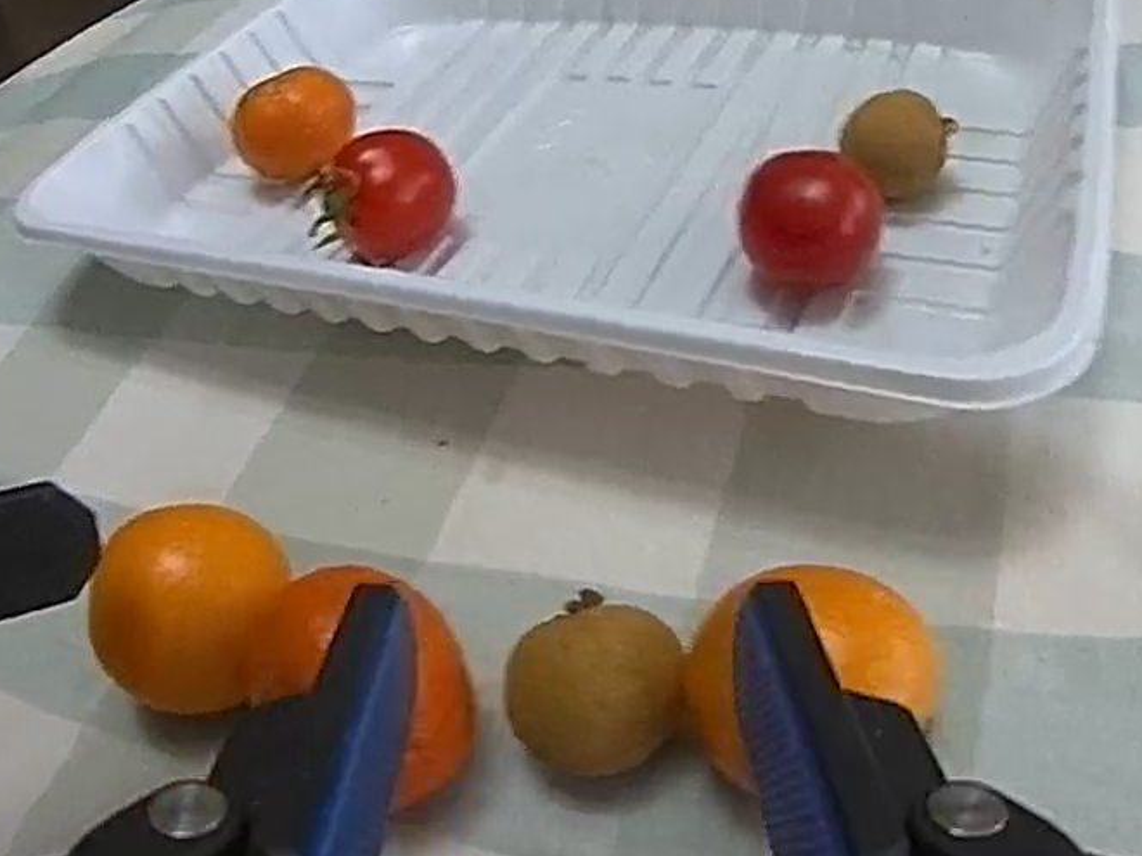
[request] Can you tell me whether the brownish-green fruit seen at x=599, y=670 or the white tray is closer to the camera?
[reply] brownish-green fruit
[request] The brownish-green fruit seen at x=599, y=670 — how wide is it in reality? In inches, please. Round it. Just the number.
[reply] 1
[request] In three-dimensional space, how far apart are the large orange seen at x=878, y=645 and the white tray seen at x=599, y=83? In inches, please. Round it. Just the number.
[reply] 9
